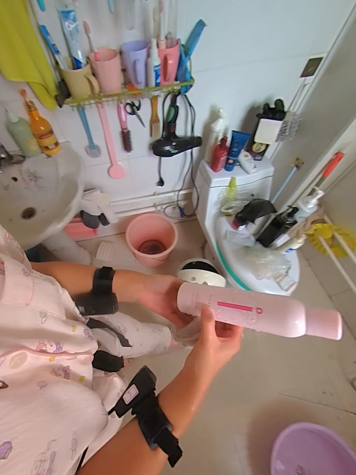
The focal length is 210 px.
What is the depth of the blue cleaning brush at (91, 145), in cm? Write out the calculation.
Edge pixels: (77, 108), (97, 158)
Real size across the line of sight ≈ 21.2 cm
Size in pixels = √((97 - 77)² + (158 - 108)²) = 54 px
Distance from the camera = focal length · real size / size in pixels = 210 · 21.2 / 54 = 82.4 cm
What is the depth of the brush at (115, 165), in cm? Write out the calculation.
Edge pixels: (96, 104), (119, 179)
Real size across the line of sight ≈ 33.8 cm
Size in pixels = √((119 - 96)² + (179 - 104)²) = 78 px
Distance from the camera = focal length · real size / size in pixels = 210 · 33.8 / 78 = 91.0 cm
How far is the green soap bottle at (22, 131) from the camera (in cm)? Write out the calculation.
Edge pixels: (4, 104), (35, 156)
Real size across the line of sight ≈ 21.9 cm
Size in pixels = √((35 - 4)² + (156 - 104)²) = 61 px
Distance from the camera = focal length · real size / size in pixels = 210 · 21.9 / 61 = 75.4 cm
